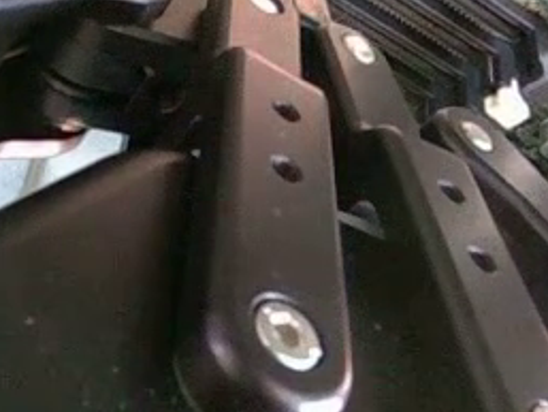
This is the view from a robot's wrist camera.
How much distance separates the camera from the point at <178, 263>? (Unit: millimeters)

72 mm

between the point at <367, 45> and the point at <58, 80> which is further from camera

the point at <367, 45>

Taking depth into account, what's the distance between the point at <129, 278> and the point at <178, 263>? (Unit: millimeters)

6 mm

